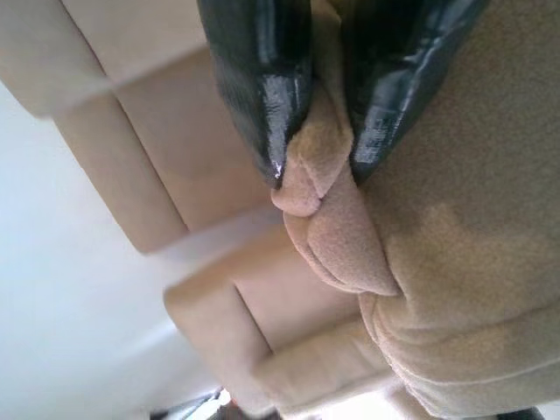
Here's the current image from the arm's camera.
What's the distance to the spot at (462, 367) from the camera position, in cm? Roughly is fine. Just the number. 11
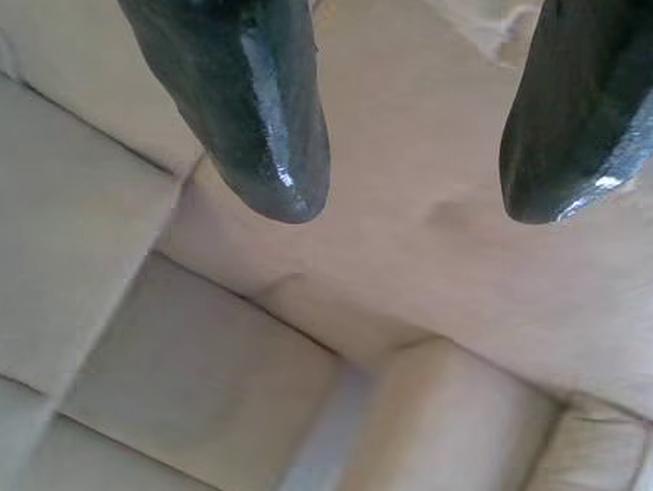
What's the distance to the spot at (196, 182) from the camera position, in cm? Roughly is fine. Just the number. 93
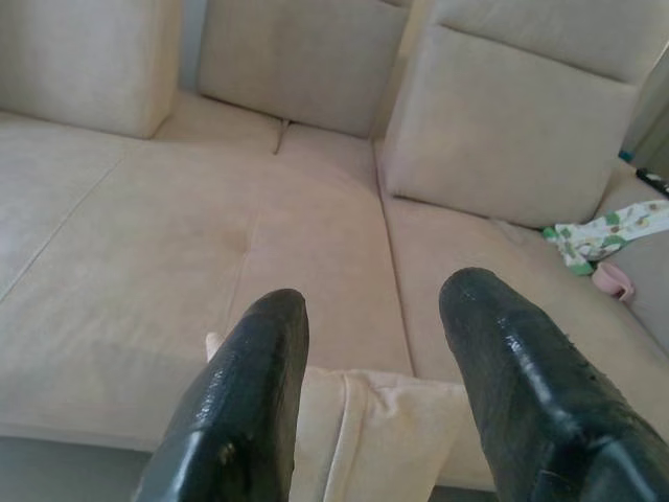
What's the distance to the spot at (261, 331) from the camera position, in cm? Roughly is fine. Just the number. 7
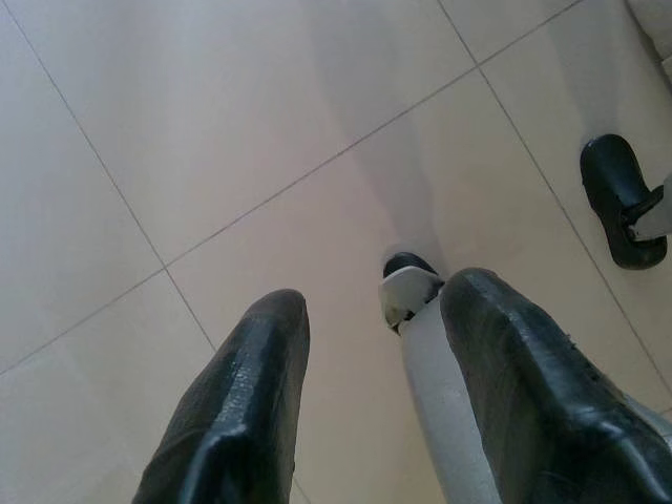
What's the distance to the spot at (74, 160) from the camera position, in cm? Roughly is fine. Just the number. 71
